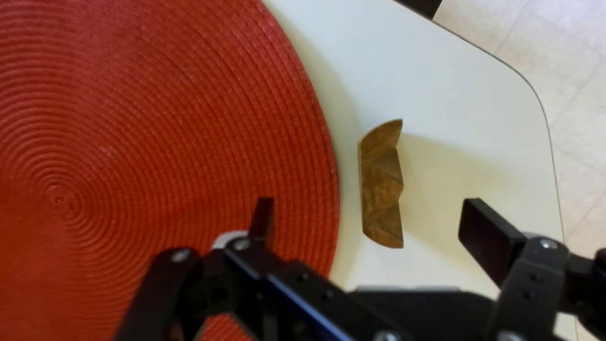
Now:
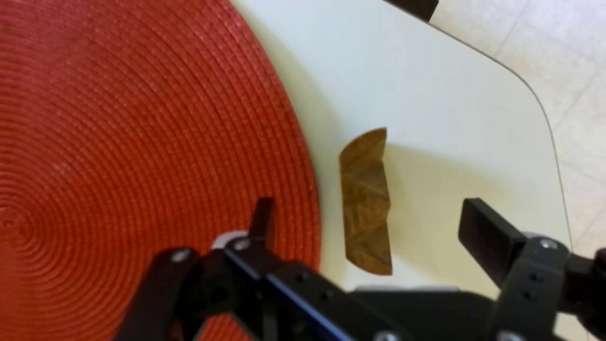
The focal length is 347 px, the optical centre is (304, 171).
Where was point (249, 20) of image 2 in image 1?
[281, 20]
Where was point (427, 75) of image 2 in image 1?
[439, 72]
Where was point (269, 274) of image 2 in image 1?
on the gripper
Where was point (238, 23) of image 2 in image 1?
[271, 24]
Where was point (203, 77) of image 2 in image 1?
[238, 71]
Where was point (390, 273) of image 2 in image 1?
[401, 246]
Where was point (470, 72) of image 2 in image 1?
[478, 70]
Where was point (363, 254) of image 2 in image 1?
[378, 229]
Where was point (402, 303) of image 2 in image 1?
on the gripper
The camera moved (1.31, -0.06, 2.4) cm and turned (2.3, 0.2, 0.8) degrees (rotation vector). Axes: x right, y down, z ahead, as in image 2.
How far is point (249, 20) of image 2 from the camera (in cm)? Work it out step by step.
Same point in image 1: (281, 20)
Lens distortion: small
Corrected for the turn = (281, 20) rotated by (-2.3, -0.2, -0.8) degrees = (278, 37)
Parallax in x = 278 - 249 = 29 px
Pixels from centre = 278 - 304 = -26 px
Depth = (focal length * move right - pixels from centre * move ahead) / parallax = (347 * 1.31 - (-26) * 2.4) / 29 = (454.57 - (-62.4)) / 29 = 516.97 / 29 = 17.8 cm
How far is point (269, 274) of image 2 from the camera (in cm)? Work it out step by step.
Same point in image 1: it moves with the camera, so can't triangulate
Depth ≈ 9.3 cm
